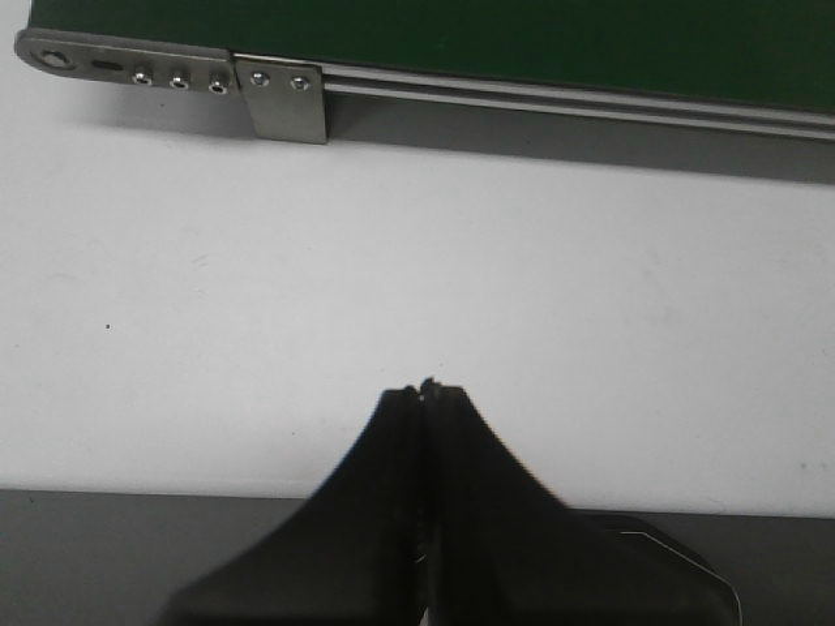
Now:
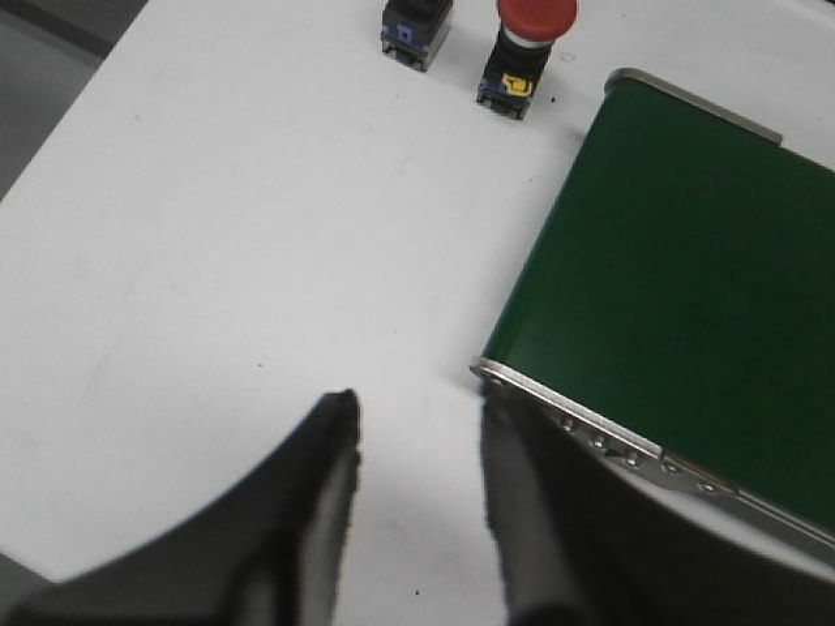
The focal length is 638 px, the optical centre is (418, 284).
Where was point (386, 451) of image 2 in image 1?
[30, 215]
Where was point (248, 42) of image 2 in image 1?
out of view
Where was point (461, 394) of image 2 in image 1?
[92, 134]
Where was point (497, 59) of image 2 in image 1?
out of view
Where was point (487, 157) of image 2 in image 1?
out of view
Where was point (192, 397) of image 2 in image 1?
out of view
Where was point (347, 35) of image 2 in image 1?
out of view
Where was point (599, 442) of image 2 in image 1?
[185, 83]
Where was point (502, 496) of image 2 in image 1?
on the gripper
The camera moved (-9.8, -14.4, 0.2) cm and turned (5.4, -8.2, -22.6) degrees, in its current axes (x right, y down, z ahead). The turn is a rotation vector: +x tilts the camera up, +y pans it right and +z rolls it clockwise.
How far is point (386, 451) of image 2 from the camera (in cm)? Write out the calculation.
Match in image 1: (30, 215)
Lens distortion: small
Without the rotation = (30, 215) rotated by (-5.4, 8.2, 22.6) degrees = (188, 162)
Disparity in y = 162 − 451 = -289 px
Pixels from centre = 162 − 284 = -122 px
Depth = (focal length × move down − pixels from centre × move ahead) ÷ disparity = (638 × (-14.4) − (-122) × 0.2) ÷ (-289) = (-9187.2 − (-24.4)) ÷ (-289) = -9162.8 ÷ (-289) = 31.7 cm
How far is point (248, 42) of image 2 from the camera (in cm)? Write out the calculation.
Match in image 1: out of view, so can't triangulate
Depth ≈ 37.5 cm
